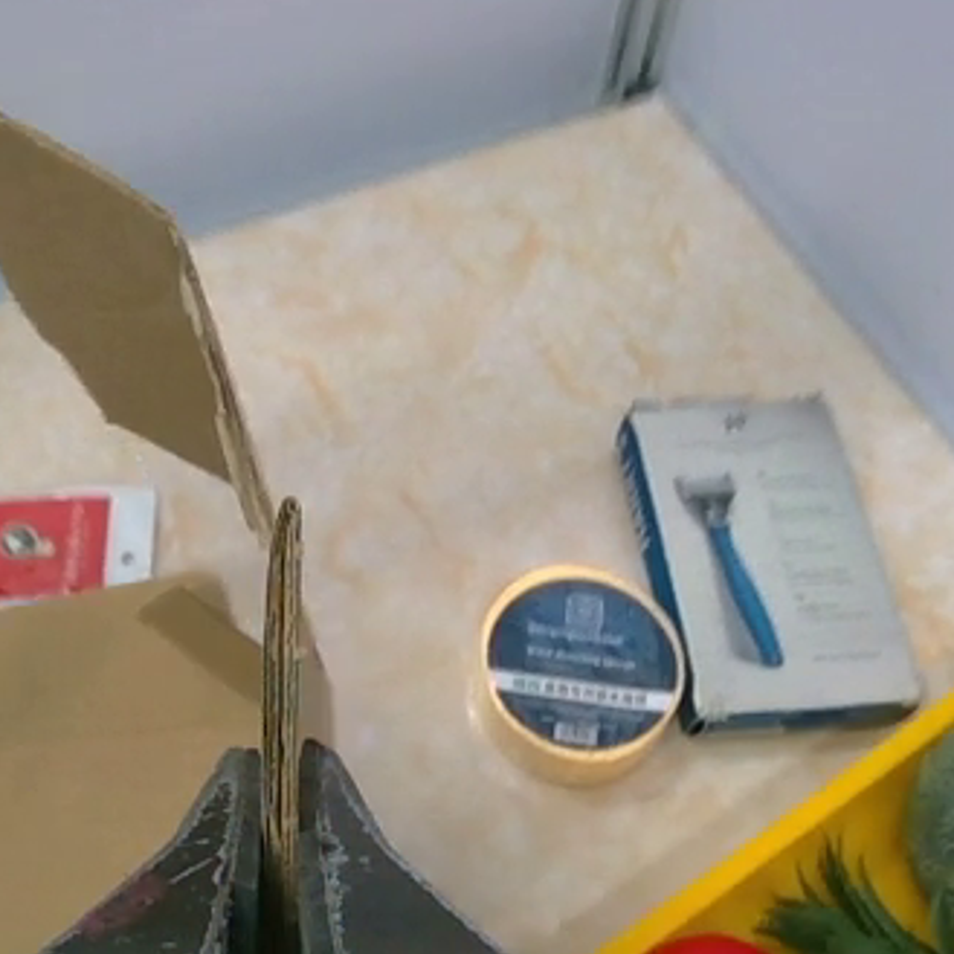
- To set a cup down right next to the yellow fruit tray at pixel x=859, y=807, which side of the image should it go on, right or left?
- right
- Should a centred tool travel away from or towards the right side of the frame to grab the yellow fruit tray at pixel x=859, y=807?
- towards
